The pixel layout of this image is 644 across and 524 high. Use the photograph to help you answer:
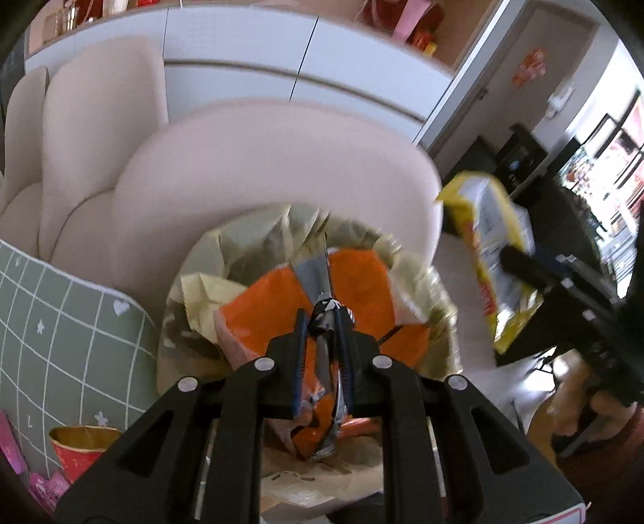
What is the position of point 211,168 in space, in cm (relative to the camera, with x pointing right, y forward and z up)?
(-7.9, 16.0, 6.5)

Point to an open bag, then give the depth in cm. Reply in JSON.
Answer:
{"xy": [209, 290], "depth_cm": 13.7}

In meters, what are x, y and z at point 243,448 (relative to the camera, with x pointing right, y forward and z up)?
(-0.018, 0.044, -0.046)

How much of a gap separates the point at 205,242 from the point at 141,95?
560mm

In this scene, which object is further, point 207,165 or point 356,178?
point 356,178

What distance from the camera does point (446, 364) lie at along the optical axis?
0.512 ft

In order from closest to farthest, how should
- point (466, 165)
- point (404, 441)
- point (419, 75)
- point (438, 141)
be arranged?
1. point (404, 441)
2. point (419, 75)
3. point (466, 165)
4. point (438, 141)

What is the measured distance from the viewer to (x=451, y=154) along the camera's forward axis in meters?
2.068

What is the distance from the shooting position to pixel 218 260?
0.166 m

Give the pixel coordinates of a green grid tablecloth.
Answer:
[60,315]

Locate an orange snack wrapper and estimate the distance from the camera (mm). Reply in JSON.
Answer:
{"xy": [362, 282], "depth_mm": 171}

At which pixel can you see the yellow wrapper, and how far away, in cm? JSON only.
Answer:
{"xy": [490, 250], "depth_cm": 13.2}

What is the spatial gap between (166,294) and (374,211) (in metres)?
0.211

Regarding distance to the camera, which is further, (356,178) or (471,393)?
(356,178)

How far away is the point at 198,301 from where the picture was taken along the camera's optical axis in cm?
13.3

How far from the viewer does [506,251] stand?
12.1 centimetres

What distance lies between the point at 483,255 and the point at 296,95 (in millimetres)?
664

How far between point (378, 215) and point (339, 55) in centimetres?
53.6

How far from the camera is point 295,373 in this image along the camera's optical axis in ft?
0.251

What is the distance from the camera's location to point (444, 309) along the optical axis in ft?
0.611

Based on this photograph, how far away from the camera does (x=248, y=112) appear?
0.519 ft
